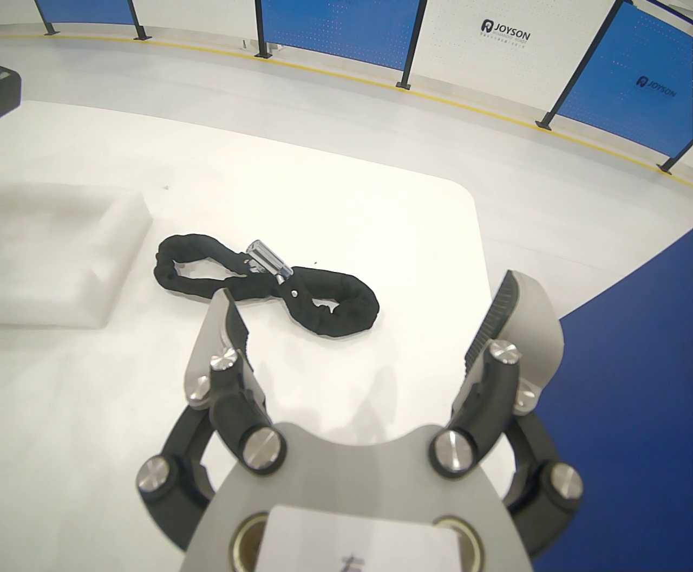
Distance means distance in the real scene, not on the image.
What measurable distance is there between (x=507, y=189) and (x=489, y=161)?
309 millimetres

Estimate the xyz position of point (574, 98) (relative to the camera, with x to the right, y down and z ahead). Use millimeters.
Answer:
(1865, -1514, 2066)

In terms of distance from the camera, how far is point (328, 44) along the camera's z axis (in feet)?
7.714

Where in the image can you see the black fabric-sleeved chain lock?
[260, 282]

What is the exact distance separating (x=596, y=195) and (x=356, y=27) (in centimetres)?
240.2

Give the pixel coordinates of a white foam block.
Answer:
(64, 255)

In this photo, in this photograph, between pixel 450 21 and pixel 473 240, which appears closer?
pixel 473 240

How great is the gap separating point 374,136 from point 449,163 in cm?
55.6

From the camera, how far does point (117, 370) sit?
22.4 cm

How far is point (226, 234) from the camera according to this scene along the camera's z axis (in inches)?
13.12

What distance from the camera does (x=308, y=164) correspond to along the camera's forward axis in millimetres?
444

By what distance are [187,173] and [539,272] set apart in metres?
1.461

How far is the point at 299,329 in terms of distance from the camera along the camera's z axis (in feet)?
0.905

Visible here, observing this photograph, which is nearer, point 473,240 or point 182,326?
point 182,326

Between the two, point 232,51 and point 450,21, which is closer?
point 450,21

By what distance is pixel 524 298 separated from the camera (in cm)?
8.7

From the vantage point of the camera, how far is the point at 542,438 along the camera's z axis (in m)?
0.074

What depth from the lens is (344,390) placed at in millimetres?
246

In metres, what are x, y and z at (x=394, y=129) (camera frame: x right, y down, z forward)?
(0.308, -1.101, 1.915)
